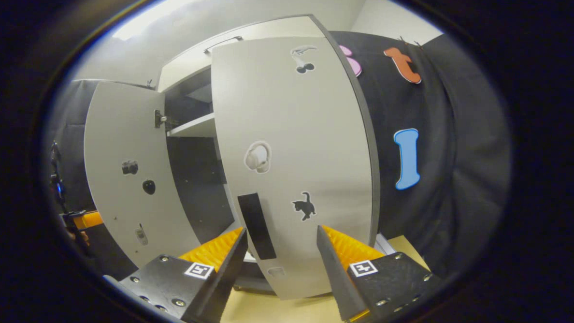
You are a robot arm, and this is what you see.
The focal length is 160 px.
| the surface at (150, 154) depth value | 11.2 in |
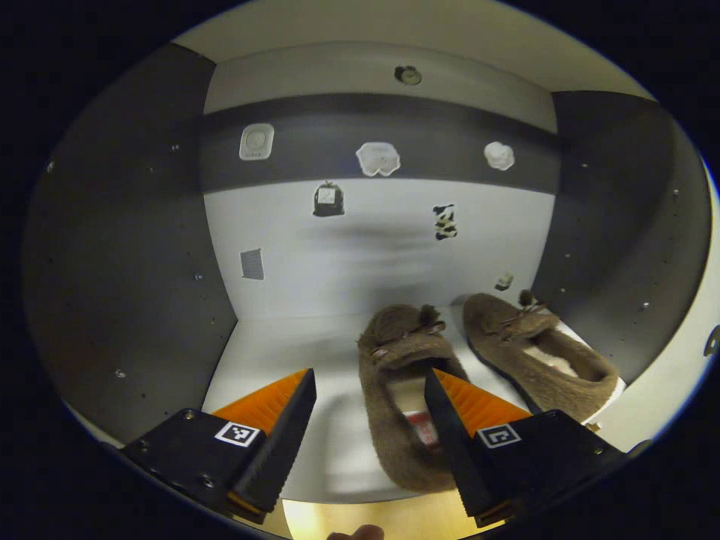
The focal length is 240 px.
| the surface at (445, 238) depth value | 11.2 in |
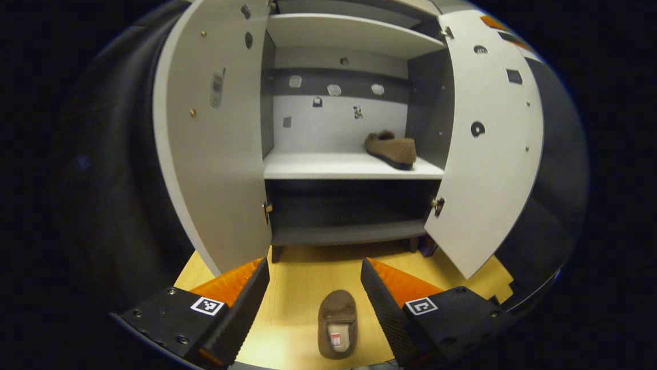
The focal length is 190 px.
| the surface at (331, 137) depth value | 23.7 in |
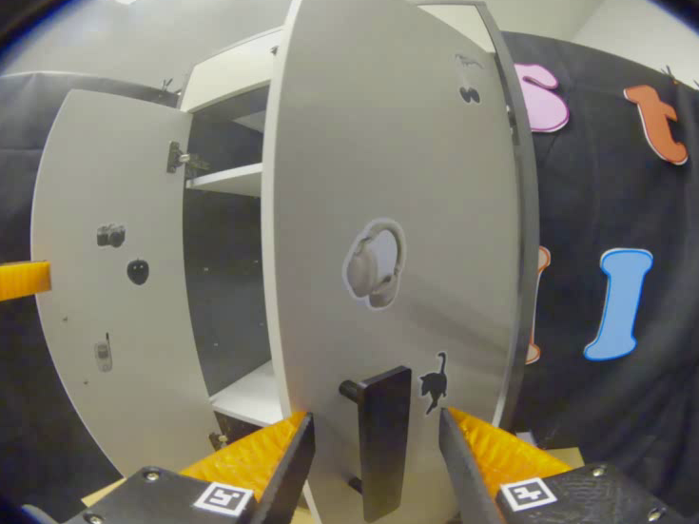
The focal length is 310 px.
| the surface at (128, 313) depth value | 13.5 in |
